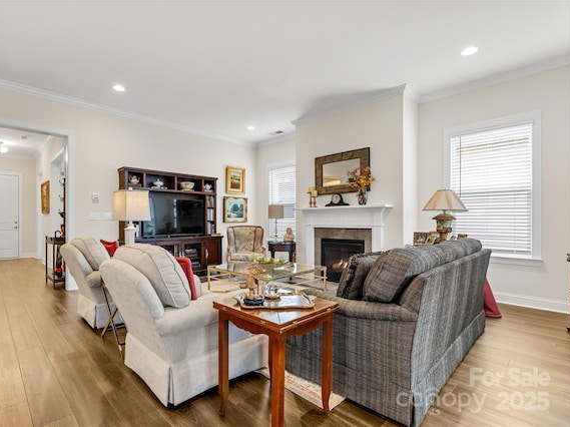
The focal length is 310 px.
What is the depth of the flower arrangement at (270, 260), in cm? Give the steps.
Edges: (251, 260), (285, 261)
Actual span ≈ 37.1 cm
Span in pixels = √((285 - 251)² + (261 - 260)²) = 34 px
Distance = focal length × actual span / span in pixels = 310 × 37.1 / 34 = 338.3 cm
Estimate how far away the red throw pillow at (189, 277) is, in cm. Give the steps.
Edges: (180, 257), (196, 299)
Actual span ≈ 30.7 cm
Span in pixels = √((196 - 180)² + (299 - 257)²) = 45 px
Distance = focal length × actual span / span in pixels = 310 × 30.7 / 45 = 211.5 cm
